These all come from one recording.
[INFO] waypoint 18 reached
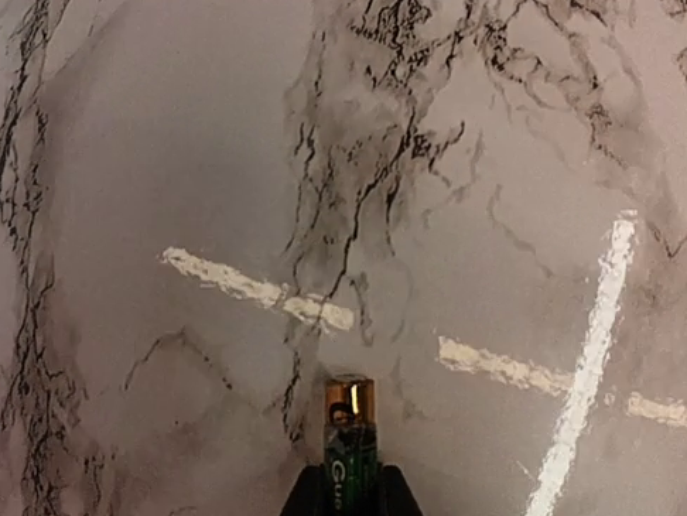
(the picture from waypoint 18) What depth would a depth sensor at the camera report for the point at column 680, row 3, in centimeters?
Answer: 10.3
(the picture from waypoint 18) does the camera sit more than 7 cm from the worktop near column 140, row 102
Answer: Yes.
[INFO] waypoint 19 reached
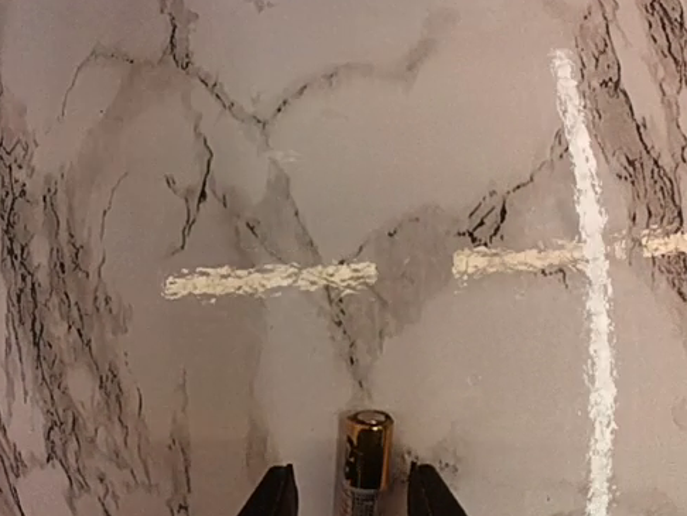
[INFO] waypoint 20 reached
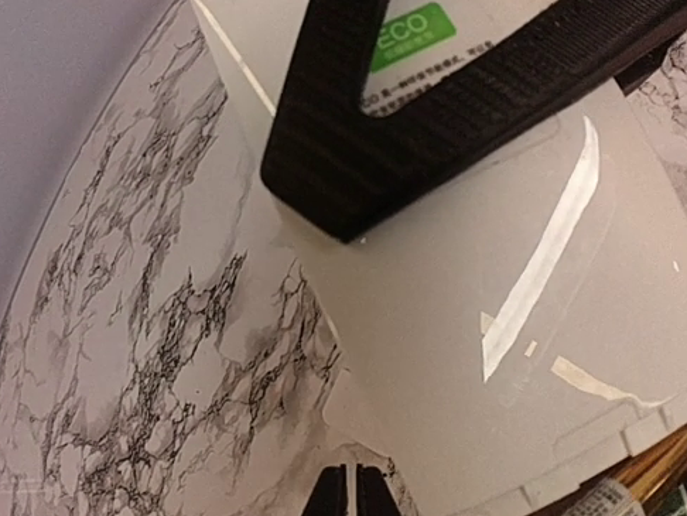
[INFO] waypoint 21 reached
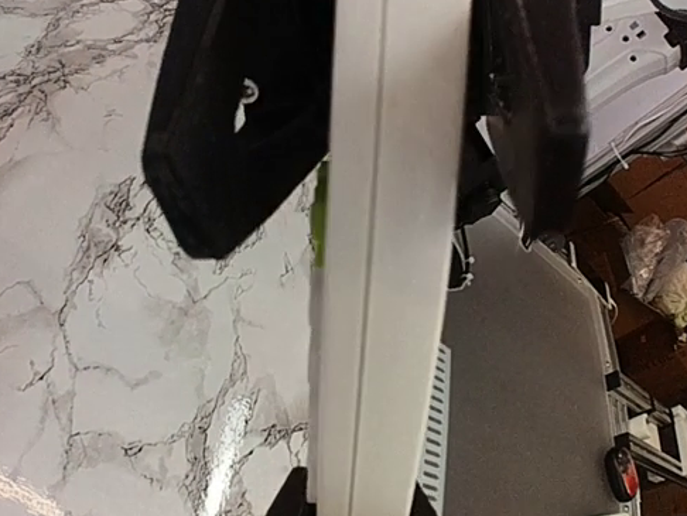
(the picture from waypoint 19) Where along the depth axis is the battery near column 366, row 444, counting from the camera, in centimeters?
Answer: 10.0
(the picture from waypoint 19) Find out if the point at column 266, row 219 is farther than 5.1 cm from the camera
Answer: Yes.
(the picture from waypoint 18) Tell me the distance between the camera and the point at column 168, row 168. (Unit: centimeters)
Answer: 11.2
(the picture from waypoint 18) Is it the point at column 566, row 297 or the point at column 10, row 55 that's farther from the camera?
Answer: point at column 10, row 55
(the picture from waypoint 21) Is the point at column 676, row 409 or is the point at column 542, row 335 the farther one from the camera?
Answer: point at column 676, row 409
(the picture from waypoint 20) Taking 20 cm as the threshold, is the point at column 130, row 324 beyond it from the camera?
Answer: Yes.
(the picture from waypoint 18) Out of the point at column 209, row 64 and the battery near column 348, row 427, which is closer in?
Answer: battery near column 348, row 427
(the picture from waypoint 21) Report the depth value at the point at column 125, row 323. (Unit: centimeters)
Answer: 28.8
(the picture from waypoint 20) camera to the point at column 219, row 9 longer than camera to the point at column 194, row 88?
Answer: No.
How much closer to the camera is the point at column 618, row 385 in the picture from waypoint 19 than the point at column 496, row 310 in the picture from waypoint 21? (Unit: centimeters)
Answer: 46.6
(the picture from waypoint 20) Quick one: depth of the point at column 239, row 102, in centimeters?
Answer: 6.8
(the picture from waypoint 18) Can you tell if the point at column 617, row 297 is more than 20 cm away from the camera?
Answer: No.
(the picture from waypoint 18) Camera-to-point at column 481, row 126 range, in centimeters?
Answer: 10.5
